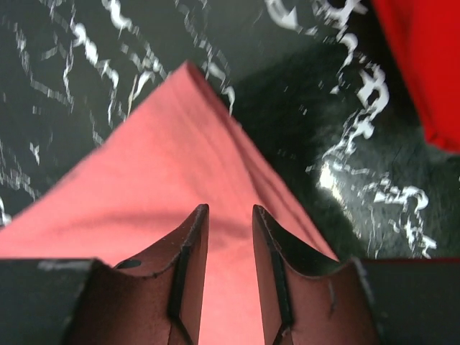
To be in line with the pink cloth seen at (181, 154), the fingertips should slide 3.4 cm left.
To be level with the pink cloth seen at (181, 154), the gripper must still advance 5.8 cm.
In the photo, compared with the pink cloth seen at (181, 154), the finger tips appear lower.
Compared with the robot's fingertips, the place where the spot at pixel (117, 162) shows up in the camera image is higher.
